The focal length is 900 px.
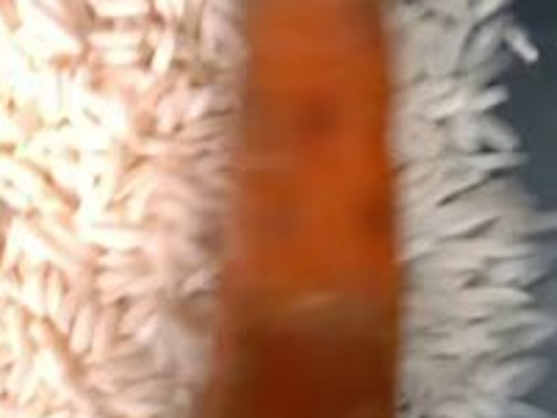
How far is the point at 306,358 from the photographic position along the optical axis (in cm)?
8.5

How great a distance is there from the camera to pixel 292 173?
0.290 ft

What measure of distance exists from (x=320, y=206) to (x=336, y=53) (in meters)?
0.01

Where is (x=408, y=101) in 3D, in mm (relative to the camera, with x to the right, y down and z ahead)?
(14, -12, 101)

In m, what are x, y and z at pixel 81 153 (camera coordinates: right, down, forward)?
(-0.021, -0.006, 0.098)

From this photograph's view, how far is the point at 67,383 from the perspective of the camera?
99 mm

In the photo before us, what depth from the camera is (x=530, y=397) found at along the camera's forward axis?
0.11 meters

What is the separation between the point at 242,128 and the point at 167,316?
2.3cm

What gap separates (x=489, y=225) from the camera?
0.10 m

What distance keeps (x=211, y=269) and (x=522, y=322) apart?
0.120ft

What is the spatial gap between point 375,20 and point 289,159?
1.7 centimetres

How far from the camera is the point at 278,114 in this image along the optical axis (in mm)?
90

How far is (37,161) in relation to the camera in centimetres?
9.7

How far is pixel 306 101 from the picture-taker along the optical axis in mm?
90

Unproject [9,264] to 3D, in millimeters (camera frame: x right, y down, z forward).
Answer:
(-29, 6, 97)

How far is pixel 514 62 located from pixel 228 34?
0.03 meters

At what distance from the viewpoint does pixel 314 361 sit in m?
0.09

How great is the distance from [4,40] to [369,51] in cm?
3.9
